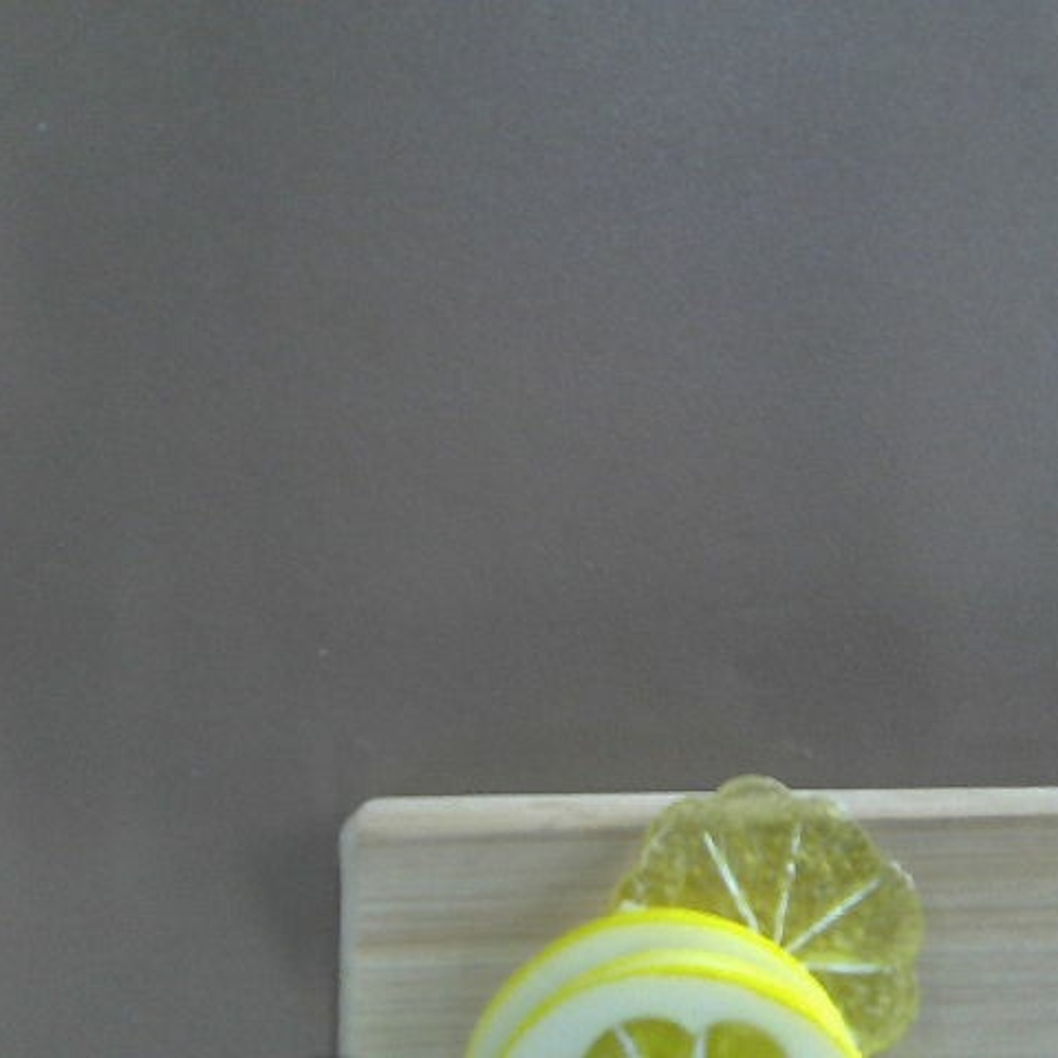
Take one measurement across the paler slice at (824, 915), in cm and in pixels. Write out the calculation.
Physical size ≈ 4.6 cm
Edge pixels: (656, 819), (918, 970)
Apparent size = √((918 − 656)² + (970 − 819)²) = 302 px
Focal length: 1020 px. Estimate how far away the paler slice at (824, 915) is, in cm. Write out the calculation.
Depth = focal length × physical size / apparent size = 1020 × 4.6 / 302 = 15.5 cm
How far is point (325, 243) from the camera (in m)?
0.183
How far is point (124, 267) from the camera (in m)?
0.181
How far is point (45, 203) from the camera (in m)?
0.182
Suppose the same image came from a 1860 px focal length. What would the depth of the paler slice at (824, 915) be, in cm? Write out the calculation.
Depth = focal length × physical size / apparent size = 1860 × 4.6 / 302 = 28.3 cm
